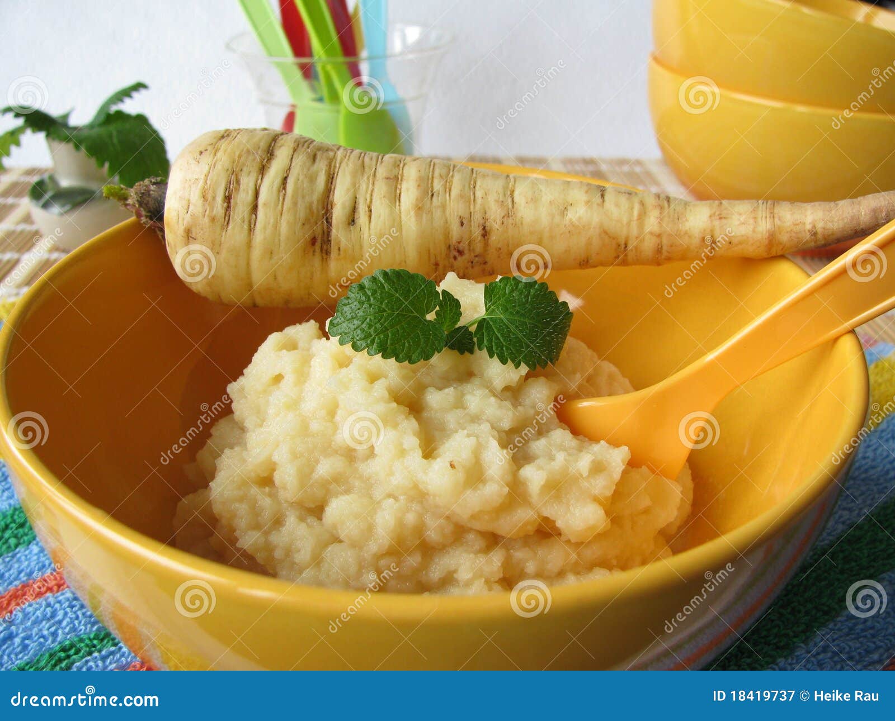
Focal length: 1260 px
Tell me how long the mint sprig seen at [422, 335] is, end to end.
Options: 1.0 inches | 2.9 inches | 1.7 inches | 4.8 inches
1.7 inches
Find the depth of the mint sprig seen at [422, 335].
Options: 12.9 inches | 6.5 inches | 18.2 inches | 9.2 inches
9.2 inches
What distance is there between the pureed parsnip seen at [423, 472] and the mint sprig seen at [422, 335]?
1.1 inches
Tell me how wide the green mint leaf seen at [390, 317] is.
0.6 inches
Tell me how long the pureed parsnip is, end to end.
Options: 1.7 inches | 3.5 inches
3.5 inches
From the camera, how far is the green mint leaf seen at [390, 317]?
Options: 5.8 inches | 9.2 inches
9.2 inches
